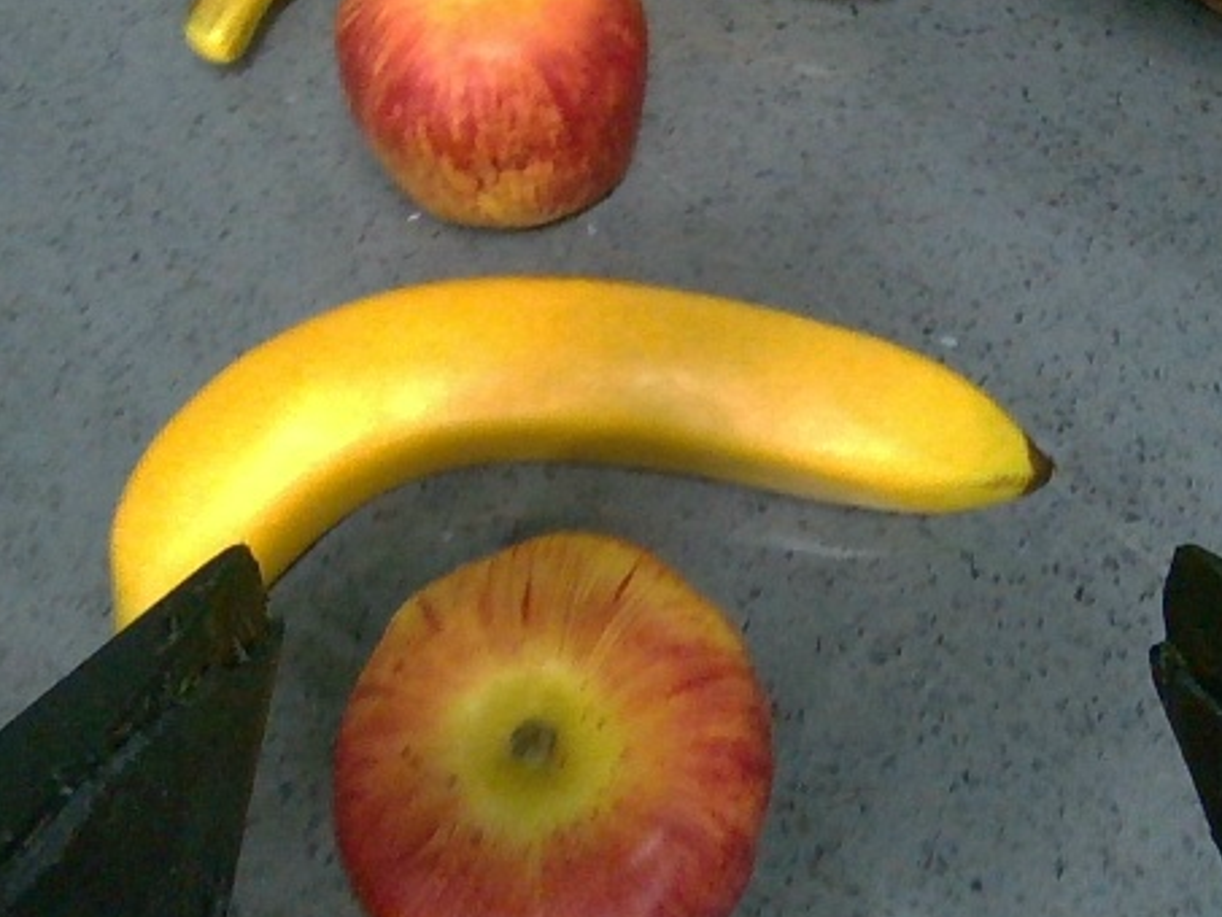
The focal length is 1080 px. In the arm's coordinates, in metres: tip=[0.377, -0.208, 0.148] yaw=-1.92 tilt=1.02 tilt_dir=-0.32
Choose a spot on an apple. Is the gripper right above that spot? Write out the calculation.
Apple: pixel (554, 740)
Spot straight below the gripper: (666, 690)
Gap right in the picture ≈ -0.016 m
Gap up in the picture ≈ -0.007 m
Picture right, in the arm's axes = (cos(yaw), sin(yaw)) = (cos(-1.92), sin(-1.92)) = (-0.342, -0.940)
Picture up, in the arm's axes = (-sin(yaw), cos(yaw)) = (0.940, -0.342)
Move = gap right × picture right + gap up × picture up = -0.016 × (-0.342, -0.940) + (-0.007) × (0.940, -0.342) = (-0.001, 0.017) m
Target = tip + move = (0.377, -0.208) + (-0.001, 0.017) = (0.376, -0.191) m
Distance to move = √((-0.001)² + 0.017²) = 0.017 m
Lined up (within 0.02 m)? 0.017 < 0.02, so yes
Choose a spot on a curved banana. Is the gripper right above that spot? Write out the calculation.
Curved banana: pixel (416, 381)
Spot straight below the gripper: (666, 690)
Gap right in the picture ≈ -0.047 m
Gap up in the picture ≈ 0.065 m
Picture right, in the arm's axes = (cos(yaw), sin(yaw)) = (cos(-1.92), sin(-1.92)) = (-0.342, -0.940)
Picture up, in the arm's axes = (-sin(yaw), cos(yaw)) = (0.940, -0.342)
Move = gap right × picture right + gap up × picture up = -0.047 × (-0.342, -0.940) + 0.065 × (0.940, -0.342) = (0.077, 0.022) m
Target = tip + move = (0.377, -0.208) + (0.077, 0.022) = (0.454, -0.186) m
Distance to move = √(0.077² + 0.022²) = 0.080 m
Lined up (within 0.02 m)? 0.080 ≥ 0.02, so no
